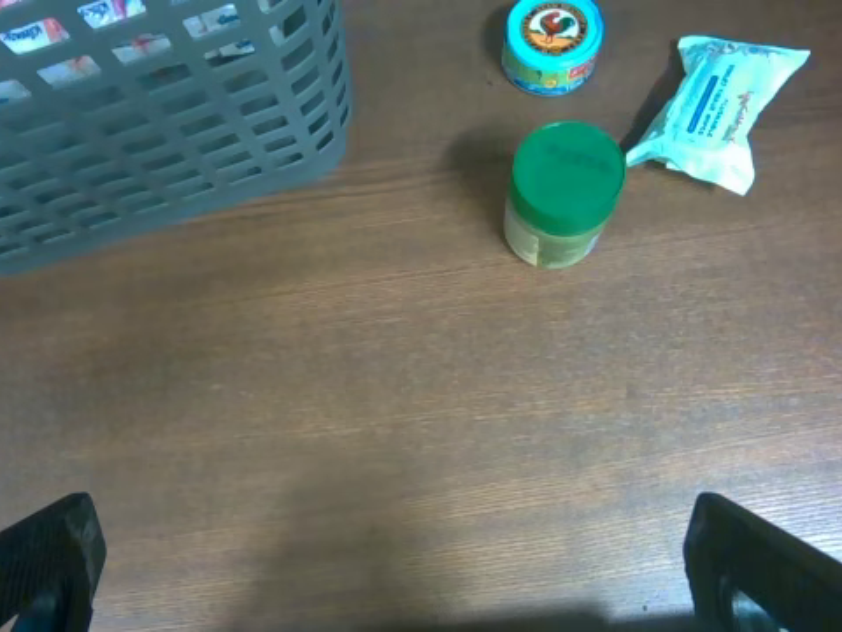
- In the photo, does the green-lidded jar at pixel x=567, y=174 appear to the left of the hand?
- no
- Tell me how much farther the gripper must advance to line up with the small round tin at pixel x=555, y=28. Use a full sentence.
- Measured along the approach axis, the fingertips are short of the small round tin at pixel x=555, y=28 by 40.7 cm.
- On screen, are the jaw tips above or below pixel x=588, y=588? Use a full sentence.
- The jaw tips appear above pixel x=588, y=588 in the picture.
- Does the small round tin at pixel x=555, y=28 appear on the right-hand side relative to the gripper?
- yes
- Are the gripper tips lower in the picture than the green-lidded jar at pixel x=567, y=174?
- Yes.
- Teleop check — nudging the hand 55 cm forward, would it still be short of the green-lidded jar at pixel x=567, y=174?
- no
